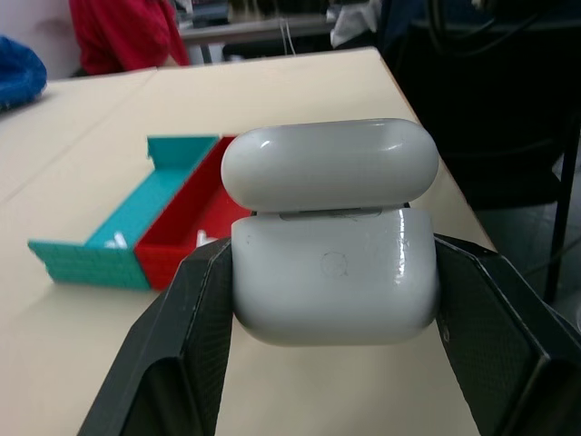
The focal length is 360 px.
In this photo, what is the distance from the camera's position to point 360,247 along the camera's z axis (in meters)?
0.085

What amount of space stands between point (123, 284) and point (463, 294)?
0.213 m

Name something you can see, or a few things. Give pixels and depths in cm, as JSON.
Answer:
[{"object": "small glossy white case", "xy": [331, 262], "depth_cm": 8.4}]

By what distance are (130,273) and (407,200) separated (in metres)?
0.190

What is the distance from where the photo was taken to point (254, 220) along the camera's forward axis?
9.2 cm

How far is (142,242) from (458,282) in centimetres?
18.8

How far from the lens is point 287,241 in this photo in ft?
0.288

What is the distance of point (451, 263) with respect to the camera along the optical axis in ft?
0.267

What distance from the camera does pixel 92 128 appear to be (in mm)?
519

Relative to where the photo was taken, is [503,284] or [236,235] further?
[236,235]

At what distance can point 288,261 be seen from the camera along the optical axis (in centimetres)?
8.5

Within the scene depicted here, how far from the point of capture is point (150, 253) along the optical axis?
0.203 meters

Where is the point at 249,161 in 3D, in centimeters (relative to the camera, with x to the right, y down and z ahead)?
(-1.0, -1.3, 8.3)

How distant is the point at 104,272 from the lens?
22.6cm

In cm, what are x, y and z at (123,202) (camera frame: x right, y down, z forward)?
(-15.6, -1.6, 33.1)

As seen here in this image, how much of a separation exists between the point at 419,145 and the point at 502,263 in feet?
0.101
